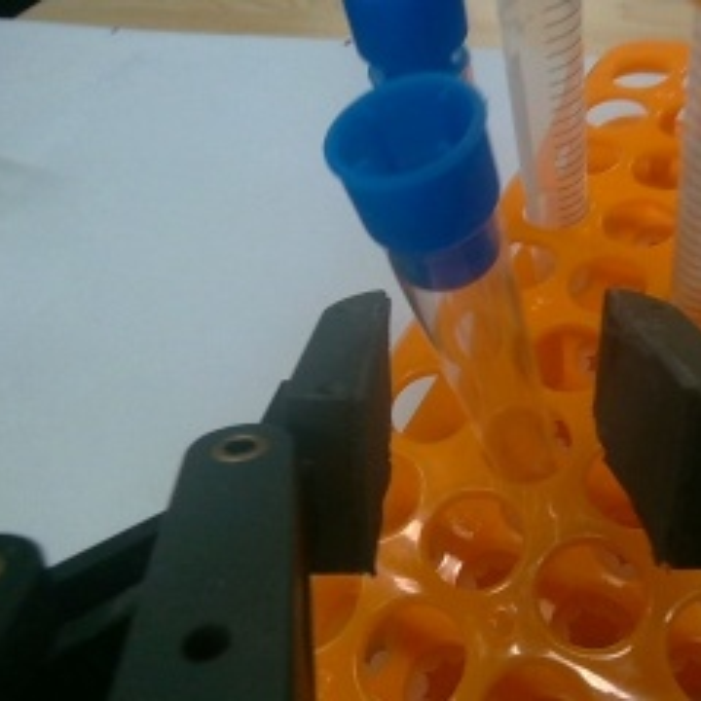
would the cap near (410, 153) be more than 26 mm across no
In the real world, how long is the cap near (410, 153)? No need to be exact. 22 mm
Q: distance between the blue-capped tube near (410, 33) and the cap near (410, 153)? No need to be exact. 23 mm
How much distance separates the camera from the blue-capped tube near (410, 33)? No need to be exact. 80 mm
